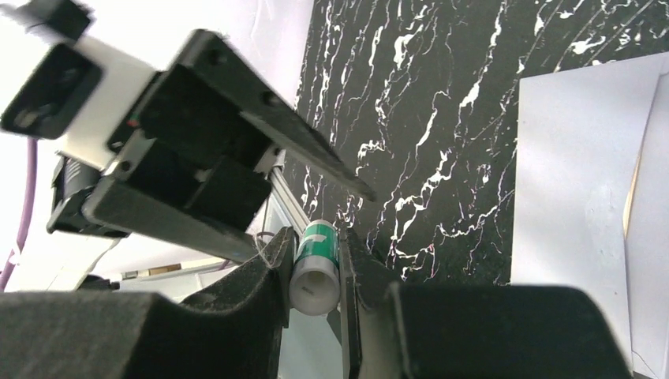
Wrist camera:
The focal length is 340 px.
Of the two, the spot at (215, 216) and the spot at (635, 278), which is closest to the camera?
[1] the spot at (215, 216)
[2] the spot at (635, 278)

[1] the spot at (215, 216)

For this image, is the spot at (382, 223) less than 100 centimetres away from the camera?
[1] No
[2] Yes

[2] Yes

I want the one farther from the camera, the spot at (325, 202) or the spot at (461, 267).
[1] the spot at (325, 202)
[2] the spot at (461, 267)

[1] the spot at (325, 202)

